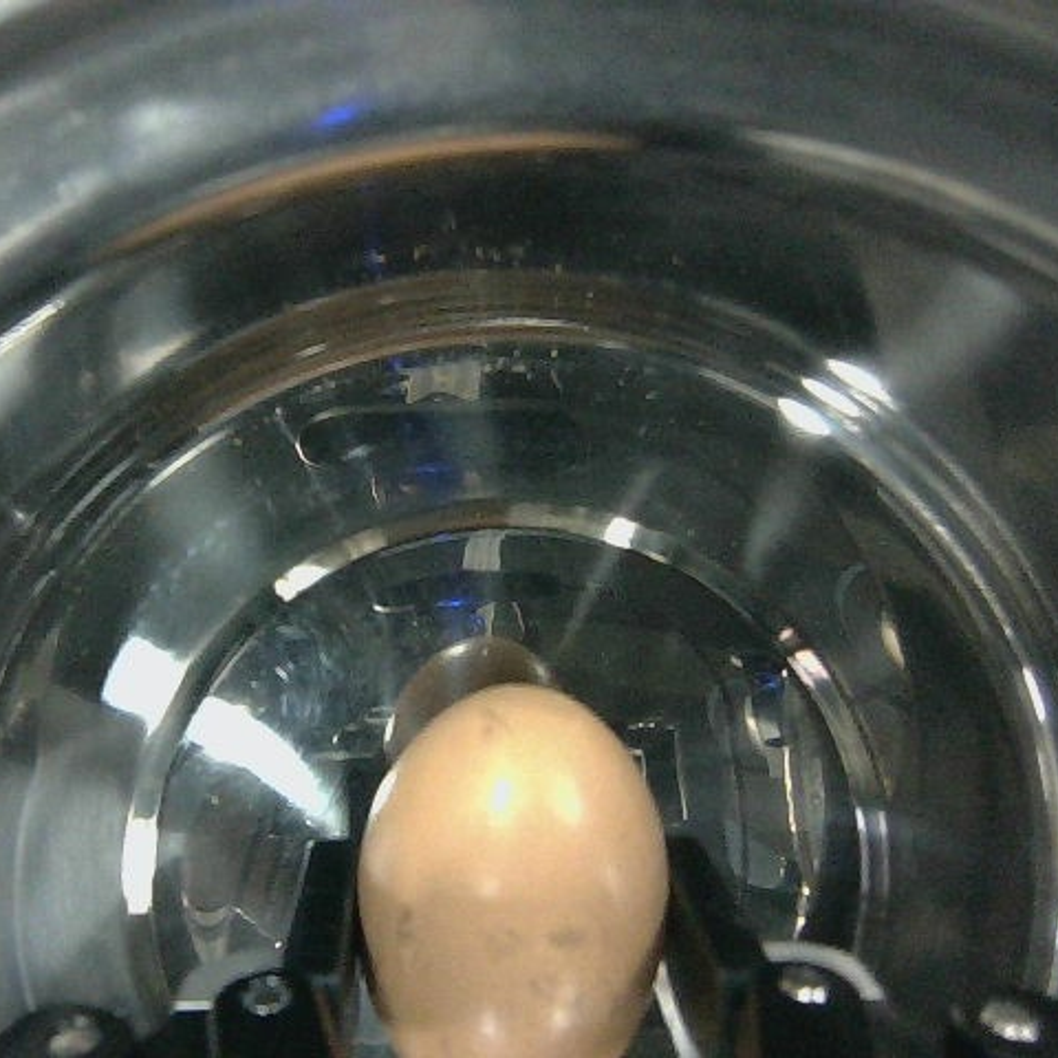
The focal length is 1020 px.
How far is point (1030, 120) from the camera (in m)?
0.094
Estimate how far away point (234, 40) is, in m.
0.091
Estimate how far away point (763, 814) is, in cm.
18.0
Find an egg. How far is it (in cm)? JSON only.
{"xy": [510, 867], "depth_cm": 11.9}
